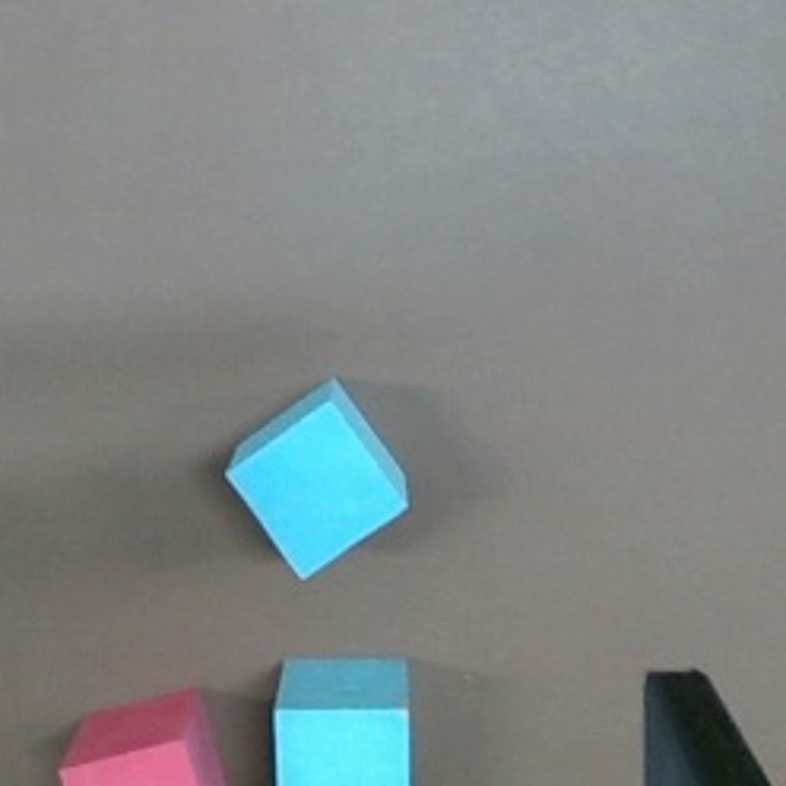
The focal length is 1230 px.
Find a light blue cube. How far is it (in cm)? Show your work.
Position in the image: (343, 708)
Endpoints: (277, 746), (410, 746)
Span in pixels = 410 - 277 = 133 px
Actual span: about 6.1 cm
Distance from the camera = focal length * actual span / span in pixels = 1230 * 6.1 / 133 = 56.4 cm
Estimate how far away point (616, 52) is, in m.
0.595
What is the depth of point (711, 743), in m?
0.128
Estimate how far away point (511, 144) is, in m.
0.598
